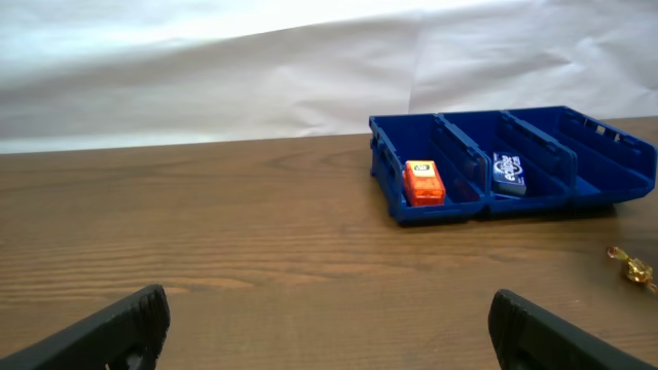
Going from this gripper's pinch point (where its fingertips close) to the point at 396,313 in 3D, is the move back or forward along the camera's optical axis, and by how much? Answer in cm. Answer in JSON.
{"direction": "forward", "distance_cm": 19.5}

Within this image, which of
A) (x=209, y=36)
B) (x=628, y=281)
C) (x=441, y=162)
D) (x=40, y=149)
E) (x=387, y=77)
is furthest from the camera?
(x=40, y=149)

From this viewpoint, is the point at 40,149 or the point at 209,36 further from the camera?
the point at 40,149

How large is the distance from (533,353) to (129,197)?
50.8 cm

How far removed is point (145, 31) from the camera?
0.518 m

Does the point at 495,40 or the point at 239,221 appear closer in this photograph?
the point at 239,221

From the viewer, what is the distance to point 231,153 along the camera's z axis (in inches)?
22.64

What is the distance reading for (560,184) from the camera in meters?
0.376

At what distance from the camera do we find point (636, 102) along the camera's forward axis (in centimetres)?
63.9

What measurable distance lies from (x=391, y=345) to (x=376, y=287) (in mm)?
60

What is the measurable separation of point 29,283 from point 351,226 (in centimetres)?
34.1

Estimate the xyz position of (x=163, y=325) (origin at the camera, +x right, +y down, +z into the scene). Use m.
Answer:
(-0.047, 0.042, 0.099)

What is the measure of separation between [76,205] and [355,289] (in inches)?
15.82

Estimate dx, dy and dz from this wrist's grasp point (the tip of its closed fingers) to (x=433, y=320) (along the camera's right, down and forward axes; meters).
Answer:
(0.096, 0.080, 0.188)

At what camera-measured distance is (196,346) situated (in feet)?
0.887

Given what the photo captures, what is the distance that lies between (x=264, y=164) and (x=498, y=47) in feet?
1.434

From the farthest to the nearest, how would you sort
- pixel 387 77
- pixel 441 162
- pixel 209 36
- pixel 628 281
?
pixel 387 77 → pixel 209 36 → pixel 441 162 → pixel 628 281

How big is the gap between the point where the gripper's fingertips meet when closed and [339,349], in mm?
194

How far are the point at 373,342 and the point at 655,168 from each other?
372 mm

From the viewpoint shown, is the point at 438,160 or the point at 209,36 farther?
the point at 209,36

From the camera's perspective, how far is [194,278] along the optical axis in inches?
13.19

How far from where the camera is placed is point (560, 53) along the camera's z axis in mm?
572

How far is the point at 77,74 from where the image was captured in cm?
54.4

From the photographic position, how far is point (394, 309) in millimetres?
295

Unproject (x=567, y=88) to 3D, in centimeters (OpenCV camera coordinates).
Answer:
(45.2, -17.9, 60.8)

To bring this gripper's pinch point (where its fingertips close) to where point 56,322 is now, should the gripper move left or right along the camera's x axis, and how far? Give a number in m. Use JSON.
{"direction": "left", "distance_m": 0.238}

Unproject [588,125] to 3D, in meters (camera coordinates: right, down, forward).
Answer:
(0.355, -0.080, 0.439)
